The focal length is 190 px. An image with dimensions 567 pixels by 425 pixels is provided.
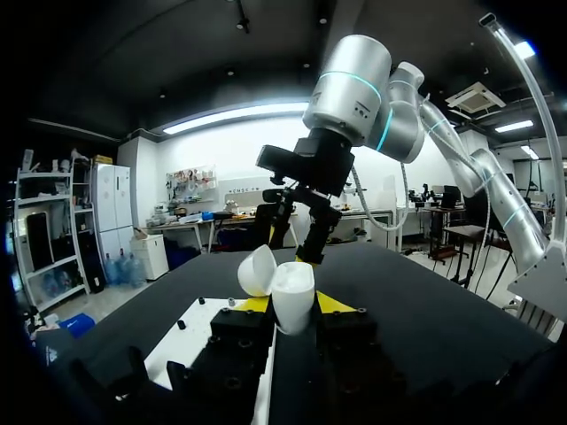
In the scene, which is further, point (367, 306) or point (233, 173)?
point (233, 173)

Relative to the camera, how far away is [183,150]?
2.98m

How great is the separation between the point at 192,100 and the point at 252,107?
1.25 metres

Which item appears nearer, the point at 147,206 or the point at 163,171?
the point at 147,206

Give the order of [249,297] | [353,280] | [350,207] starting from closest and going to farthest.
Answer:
[249,297] < [353,280] < [350,207]

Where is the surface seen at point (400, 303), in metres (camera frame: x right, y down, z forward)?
(0.177, 0.136, 0.260)

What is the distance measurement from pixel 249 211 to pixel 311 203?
2.85m

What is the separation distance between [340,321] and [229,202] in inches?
124.25

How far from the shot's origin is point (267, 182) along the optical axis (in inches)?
119.47

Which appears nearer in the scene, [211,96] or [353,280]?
[353,280]

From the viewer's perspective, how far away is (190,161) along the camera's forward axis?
299.3 cm

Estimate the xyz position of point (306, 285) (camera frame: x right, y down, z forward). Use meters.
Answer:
(0.007, 0.039, 0.112)

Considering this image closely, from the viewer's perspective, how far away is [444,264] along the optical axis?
6.306 feet

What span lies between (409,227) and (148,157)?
17.271ft

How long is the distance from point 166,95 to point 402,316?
13.335ft

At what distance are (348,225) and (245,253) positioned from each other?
2589 mm

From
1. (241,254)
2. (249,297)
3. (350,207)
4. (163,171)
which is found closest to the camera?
(249,297)

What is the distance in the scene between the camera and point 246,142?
2996mm

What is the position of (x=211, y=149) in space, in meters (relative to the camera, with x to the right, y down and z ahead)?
(-1.561, -1.354, 2.988)

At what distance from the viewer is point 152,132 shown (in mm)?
2557

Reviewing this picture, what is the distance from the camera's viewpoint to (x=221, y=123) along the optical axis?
2.93m

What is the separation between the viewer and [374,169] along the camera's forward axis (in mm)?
3006

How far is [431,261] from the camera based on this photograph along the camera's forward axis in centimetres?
209.8
